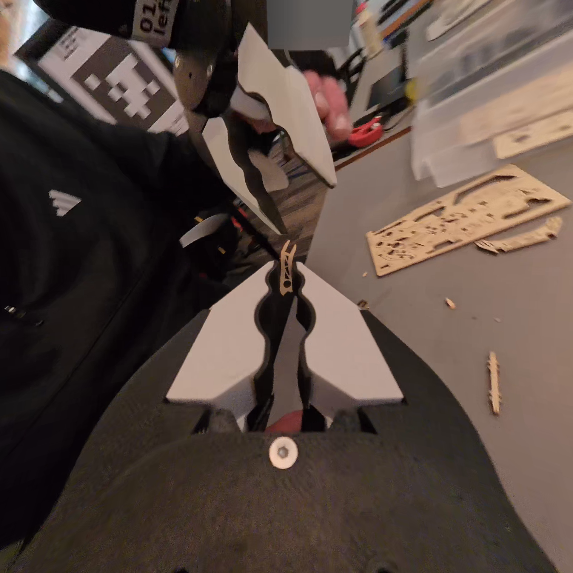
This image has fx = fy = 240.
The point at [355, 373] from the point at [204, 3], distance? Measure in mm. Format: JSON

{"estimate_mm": 226}

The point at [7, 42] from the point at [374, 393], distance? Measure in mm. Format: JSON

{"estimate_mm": 4950}

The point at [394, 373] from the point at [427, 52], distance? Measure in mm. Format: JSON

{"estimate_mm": 1005}

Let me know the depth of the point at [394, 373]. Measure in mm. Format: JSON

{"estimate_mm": 70}

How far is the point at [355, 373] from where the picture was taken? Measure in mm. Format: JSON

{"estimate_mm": 70}

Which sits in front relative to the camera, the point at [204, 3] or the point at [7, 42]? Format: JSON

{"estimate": "point at [204, 3]"}

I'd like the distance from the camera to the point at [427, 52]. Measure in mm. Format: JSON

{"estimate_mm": 690}

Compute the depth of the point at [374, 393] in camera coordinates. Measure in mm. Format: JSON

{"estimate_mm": 65}

